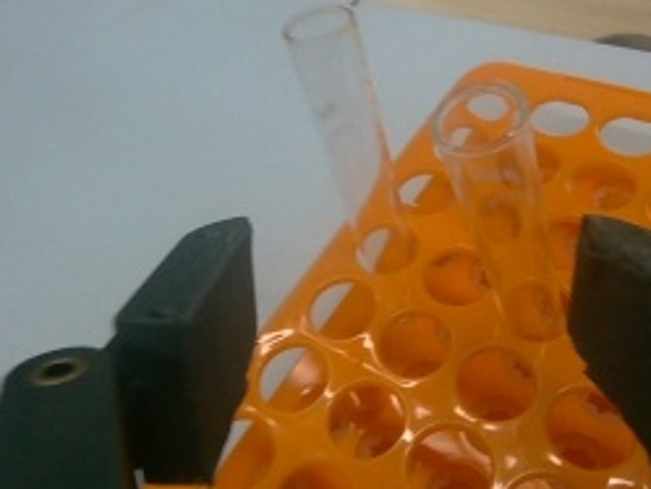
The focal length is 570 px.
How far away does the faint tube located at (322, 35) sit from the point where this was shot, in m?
around 0.11 meters
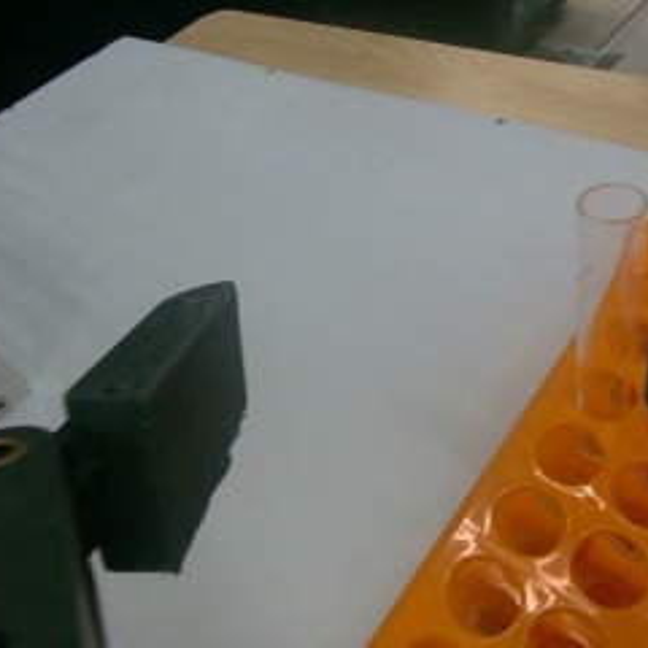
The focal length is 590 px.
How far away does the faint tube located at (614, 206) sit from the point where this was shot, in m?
around 0.13 meters
